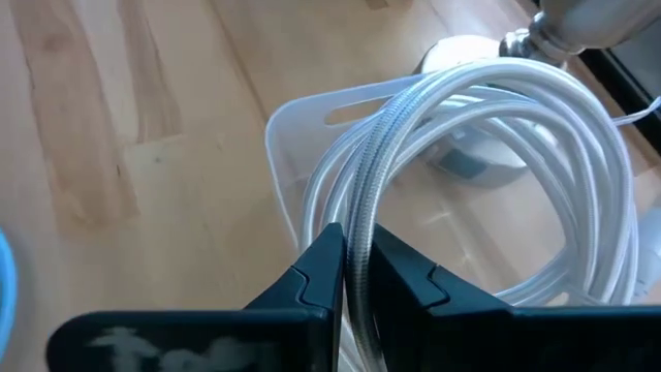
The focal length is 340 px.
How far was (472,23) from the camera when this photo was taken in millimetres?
355

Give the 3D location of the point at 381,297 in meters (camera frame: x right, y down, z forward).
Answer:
(0.014, 0.030, 0.090)

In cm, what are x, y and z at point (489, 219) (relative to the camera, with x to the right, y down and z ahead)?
(12.7, 2.7, 26.5)

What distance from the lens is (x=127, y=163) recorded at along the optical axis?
8.74 inches

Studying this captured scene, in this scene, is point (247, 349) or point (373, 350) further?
point (373, 350)

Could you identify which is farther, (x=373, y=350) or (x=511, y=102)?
(x=511, y=102)

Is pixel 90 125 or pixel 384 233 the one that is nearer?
pixel 384 233

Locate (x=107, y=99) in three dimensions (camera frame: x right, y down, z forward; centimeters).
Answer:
(-15.5, -6.0, 23.6)

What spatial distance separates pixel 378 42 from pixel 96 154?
24.7 cm

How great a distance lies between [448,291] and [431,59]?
24.8 centimetres

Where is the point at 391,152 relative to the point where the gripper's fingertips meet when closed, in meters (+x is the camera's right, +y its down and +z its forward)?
(0.008, -0.028, -0.012)

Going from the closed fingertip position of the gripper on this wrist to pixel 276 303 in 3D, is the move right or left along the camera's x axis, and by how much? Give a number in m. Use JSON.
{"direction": "left", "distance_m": 0.020}

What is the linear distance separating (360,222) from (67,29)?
0.941ft

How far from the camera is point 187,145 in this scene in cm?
23.6

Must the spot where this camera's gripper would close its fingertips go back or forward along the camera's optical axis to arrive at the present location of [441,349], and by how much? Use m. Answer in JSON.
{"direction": "back", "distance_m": 0.051}

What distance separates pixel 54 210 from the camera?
0.662 ft

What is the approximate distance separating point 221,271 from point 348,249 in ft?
0.463

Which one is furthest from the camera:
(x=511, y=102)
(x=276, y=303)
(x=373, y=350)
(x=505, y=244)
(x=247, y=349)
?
(x=505, y=244)

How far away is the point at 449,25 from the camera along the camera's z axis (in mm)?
346

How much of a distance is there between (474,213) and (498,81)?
0.166m

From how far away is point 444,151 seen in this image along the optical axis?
0.254m

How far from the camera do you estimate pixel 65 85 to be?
23.3cm

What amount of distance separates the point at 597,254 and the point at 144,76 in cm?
29.4

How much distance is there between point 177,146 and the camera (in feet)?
0.768

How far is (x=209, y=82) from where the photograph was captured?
259 mm

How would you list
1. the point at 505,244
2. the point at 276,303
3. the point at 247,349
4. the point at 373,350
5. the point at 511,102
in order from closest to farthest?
the point at 247,349
the point at 276,303
the point at 373,350
the point at 511,102
the point at 505,244

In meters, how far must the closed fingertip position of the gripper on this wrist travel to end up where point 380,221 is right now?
0.139
